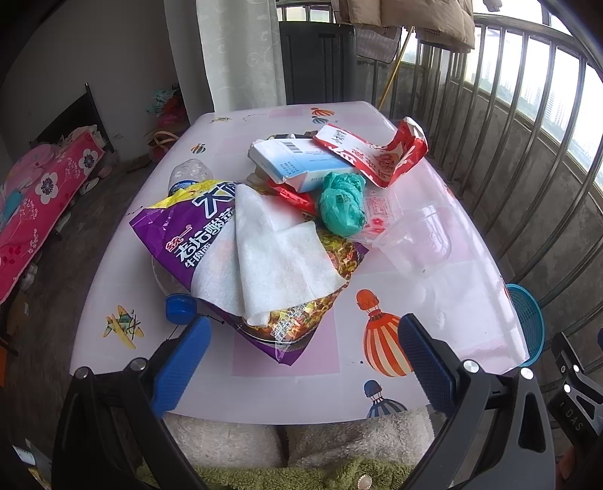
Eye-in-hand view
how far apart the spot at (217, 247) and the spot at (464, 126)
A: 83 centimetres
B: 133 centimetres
B: 133 centimetres
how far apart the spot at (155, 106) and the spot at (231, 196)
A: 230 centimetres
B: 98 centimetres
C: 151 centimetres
C: 151 centimetres
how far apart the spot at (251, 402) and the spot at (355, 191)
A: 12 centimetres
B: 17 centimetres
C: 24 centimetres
C: 24 centimetres
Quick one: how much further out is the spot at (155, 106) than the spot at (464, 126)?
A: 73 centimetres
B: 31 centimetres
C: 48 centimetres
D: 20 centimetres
D: 20 centimetres
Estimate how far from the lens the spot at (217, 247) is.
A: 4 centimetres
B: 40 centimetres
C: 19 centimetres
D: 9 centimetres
C: 19 centimetres
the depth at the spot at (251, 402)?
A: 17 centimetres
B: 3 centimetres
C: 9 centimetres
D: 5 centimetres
A: 17 centimetres
